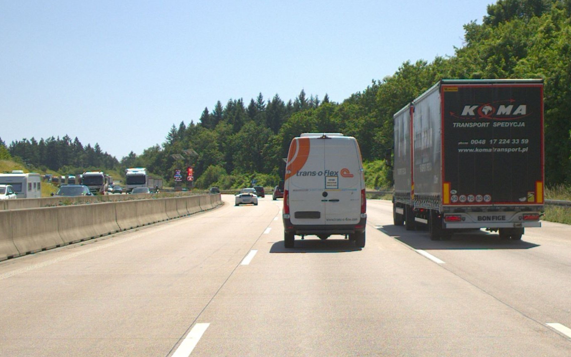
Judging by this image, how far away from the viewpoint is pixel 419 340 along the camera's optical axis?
1403 centimetres

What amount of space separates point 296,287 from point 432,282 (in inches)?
92.7

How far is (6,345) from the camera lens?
1386cm

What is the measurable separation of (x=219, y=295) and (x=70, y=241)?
17.1 metres

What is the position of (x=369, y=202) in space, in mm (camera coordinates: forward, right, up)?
(31632, 1856, -522)

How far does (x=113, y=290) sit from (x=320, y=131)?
15208mm

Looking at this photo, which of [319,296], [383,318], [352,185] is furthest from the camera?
[352,185]

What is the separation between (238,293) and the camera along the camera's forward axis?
20055 millimetres

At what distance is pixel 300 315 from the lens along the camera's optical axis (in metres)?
16.8

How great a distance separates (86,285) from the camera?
22290 millimetres

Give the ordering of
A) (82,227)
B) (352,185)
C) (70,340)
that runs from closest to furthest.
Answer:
(70,340), (352,185), (82,227)

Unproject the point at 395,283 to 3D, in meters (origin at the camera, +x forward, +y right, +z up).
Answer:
(21.93, 1.69, -1.60)

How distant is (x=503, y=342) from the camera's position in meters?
13.8

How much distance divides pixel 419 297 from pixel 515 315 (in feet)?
9.84

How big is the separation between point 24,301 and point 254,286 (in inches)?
153

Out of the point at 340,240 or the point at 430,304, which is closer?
the point at 430,304

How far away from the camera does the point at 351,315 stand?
16798 mm

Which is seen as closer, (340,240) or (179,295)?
(179,295)

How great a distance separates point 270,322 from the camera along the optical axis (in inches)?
627

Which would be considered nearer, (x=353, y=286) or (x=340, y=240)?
(x=353, y=286)

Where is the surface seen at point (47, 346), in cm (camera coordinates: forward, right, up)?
(1366, -227, -159)

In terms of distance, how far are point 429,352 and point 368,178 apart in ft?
61.3

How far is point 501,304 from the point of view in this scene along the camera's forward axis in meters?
18.0
